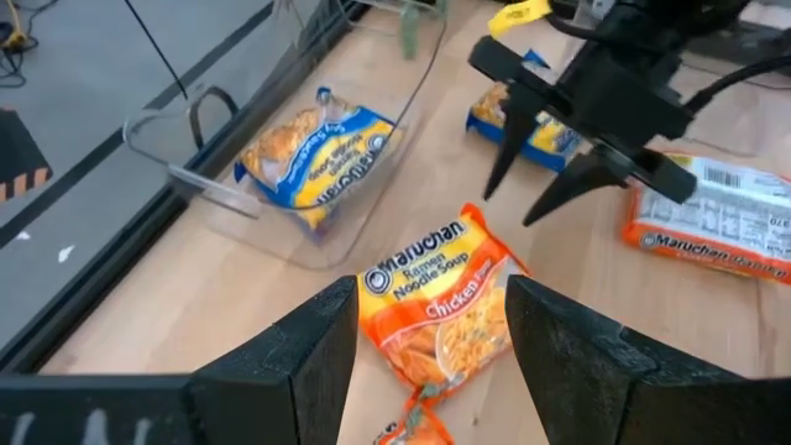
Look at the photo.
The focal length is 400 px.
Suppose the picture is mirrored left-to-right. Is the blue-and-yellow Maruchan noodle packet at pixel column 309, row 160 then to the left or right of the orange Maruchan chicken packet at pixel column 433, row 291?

right

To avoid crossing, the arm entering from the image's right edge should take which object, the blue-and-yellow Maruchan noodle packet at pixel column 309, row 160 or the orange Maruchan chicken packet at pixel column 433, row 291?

the orange Maruchan chicken packet

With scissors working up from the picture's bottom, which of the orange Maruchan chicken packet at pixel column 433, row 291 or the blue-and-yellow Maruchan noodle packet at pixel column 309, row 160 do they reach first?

the orange Maruchan chicken packet

